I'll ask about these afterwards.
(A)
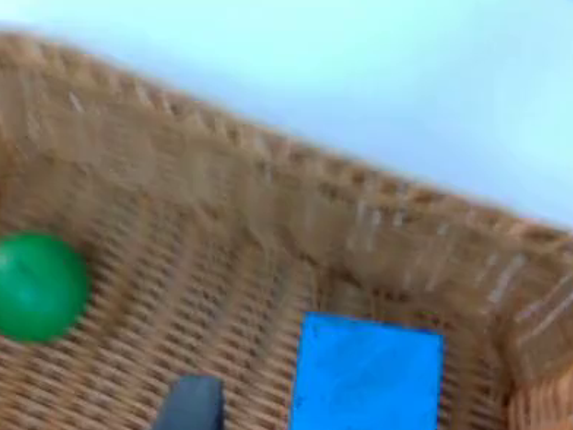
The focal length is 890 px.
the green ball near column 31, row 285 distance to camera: 32.8 centimeters
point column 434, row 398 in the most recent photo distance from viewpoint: 30.7 centimeters
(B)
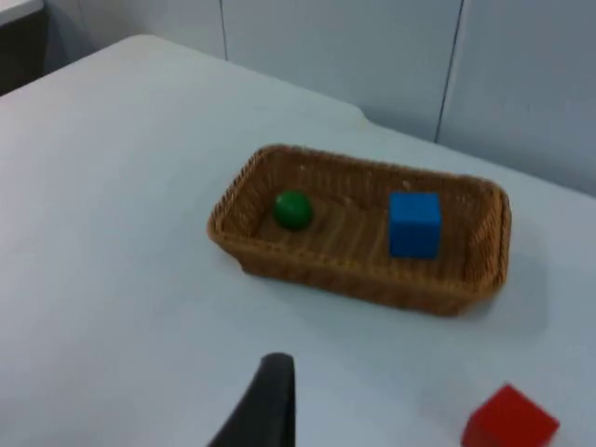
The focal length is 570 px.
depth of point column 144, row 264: 62.8 centimeters
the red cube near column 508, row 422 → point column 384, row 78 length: 53.8 centimeters
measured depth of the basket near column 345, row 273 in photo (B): 53.4 centimeters
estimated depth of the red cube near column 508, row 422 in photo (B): 43.0 centimeters
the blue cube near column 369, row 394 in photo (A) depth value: 30.7 centimeters
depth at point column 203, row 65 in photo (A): 39.9 centimeters
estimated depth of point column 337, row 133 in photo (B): 81.8 centimeters
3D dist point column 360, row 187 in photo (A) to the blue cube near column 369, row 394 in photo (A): 7.4 centimeters
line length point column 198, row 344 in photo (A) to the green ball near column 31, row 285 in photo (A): 7.4 centimeters
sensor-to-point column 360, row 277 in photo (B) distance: 53.2 centimeters
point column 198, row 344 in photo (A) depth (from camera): 36.4 centimeters
